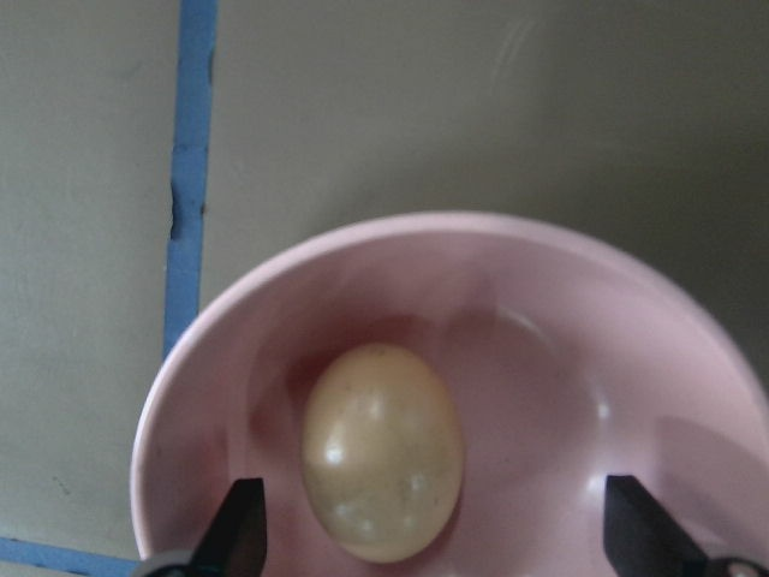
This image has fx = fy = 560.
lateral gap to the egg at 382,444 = 1.4cm left
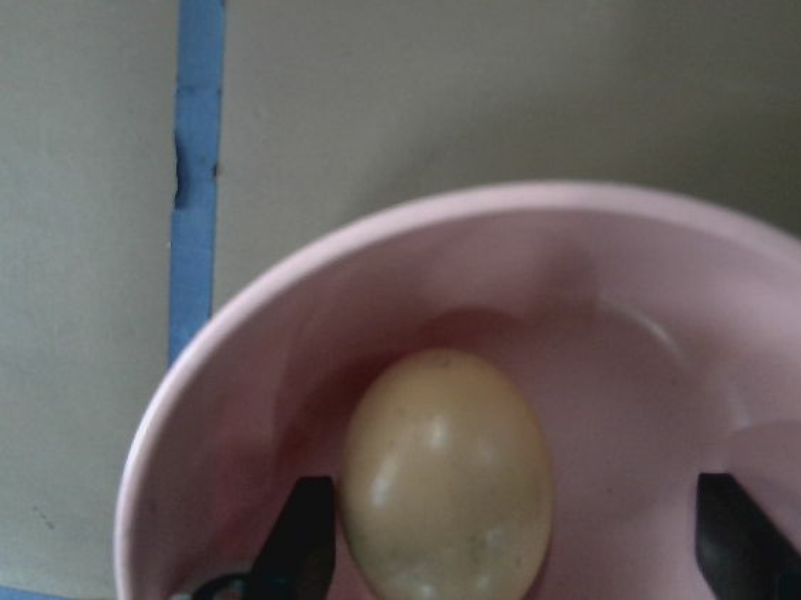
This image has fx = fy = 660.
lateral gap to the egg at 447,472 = 1.5cm left
